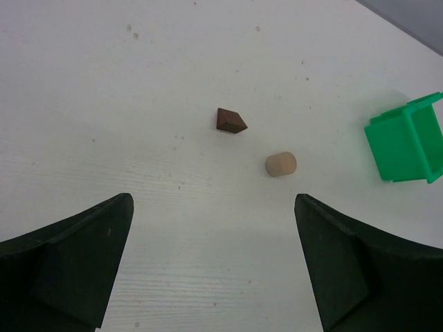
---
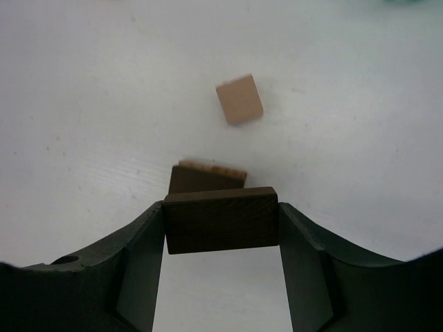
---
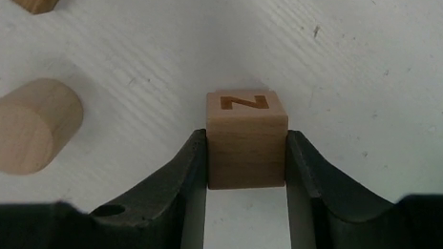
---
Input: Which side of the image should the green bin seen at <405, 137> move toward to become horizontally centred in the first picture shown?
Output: Left
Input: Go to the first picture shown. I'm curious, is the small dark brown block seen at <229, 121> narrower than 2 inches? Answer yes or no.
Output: Yes
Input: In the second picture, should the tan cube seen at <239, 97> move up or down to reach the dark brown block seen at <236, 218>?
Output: Down
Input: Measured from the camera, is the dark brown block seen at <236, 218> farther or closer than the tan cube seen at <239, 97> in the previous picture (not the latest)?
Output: Closer
